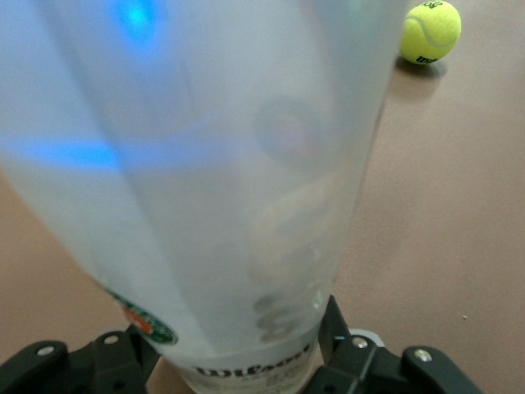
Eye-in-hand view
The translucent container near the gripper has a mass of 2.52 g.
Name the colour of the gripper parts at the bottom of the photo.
Black
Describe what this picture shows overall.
A large translucent cup-like container with a green and orange logo fills much of the view, with black gripper parts on either side of its lower end. A yellow-green tennis ball rests on a plain brownish surface at the upper right. Blue light shows on the container.
Based on the hand-eye camera, up or down to aim at the loose ball near (431, 31)? Tell me briefly.
The gripper should go up.
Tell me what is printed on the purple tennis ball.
The tennis ball is yellow-green rather than purple, and it has dark printing that is too unclear to read.
Is the loose ball near (431, 31) left or right of the robot hand? Tell me briefly.
Should be right.
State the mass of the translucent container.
The translucent container has a mass of 2.52 g.
Along the approach vector, what's the offset from the TCP to the loose ball near (431, 31)? Tell me briefly.
8.2 inches from the fingertips.
State the distance between the gripper fingertips and the can near (221, 188). Tell me briefly.
The gap is 4.9 inches.
